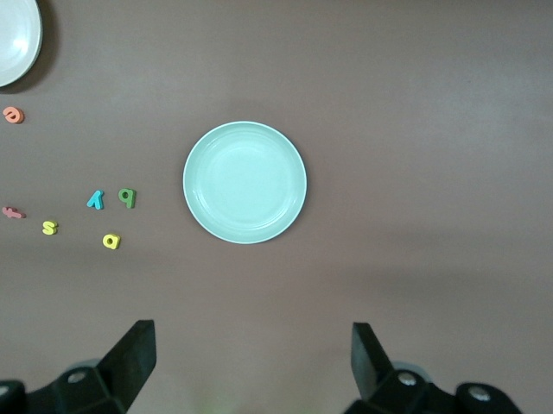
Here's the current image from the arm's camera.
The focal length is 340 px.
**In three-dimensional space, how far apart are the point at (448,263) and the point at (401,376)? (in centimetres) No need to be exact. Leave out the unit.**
54

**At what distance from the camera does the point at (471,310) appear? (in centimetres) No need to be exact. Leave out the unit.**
59

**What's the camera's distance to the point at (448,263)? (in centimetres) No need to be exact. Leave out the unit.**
58

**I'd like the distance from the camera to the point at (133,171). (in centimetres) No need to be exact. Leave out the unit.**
56

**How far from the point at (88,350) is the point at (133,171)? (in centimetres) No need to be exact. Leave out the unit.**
36

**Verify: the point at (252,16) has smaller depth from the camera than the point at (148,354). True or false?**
False.

